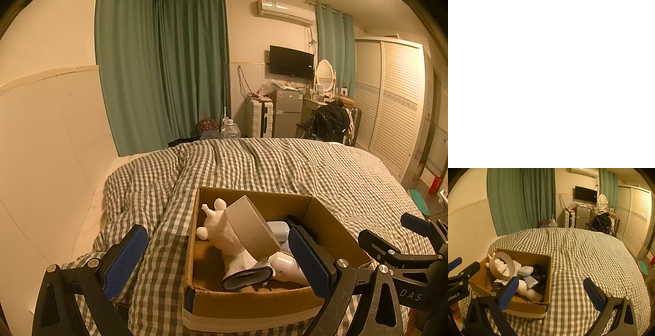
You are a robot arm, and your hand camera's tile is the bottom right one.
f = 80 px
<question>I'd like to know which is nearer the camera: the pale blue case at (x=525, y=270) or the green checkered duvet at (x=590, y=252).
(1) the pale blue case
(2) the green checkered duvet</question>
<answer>1</answer>
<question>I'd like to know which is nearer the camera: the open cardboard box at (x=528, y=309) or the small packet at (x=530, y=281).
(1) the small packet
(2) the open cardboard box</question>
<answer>2</answer>
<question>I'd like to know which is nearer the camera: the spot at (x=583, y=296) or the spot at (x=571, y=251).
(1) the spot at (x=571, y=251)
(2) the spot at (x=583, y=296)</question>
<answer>2</answer>
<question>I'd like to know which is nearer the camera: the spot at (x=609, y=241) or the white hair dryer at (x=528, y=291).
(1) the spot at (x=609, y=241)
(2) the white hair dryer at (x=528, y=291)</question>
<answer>2</answer>
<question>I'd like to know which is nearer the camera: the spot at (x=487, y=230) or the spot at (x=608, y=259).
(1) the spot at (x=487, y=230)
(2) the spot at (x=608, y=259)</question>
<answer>2</answer>
